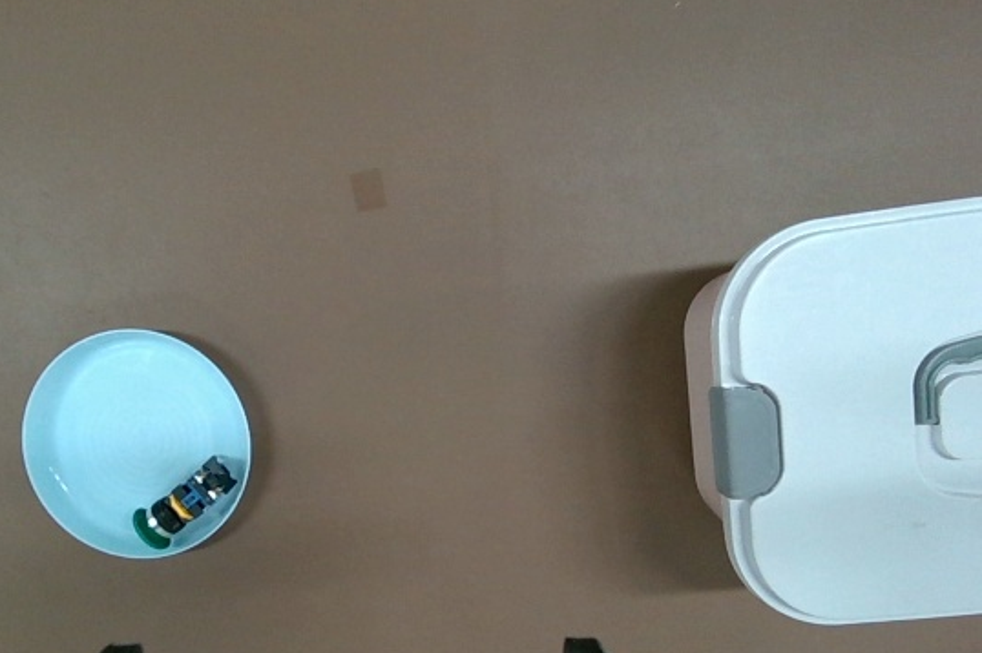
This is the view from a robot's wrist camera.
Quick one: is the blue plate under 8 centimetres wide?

No

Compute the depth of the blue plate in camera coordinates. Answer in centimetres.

Approx. 57.1 centimetres

